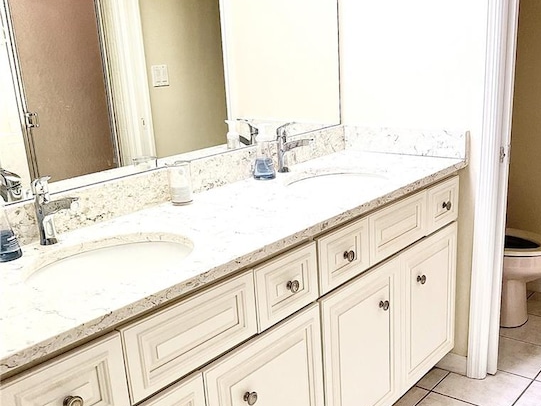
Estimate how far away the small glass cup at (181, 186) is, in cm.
180.9
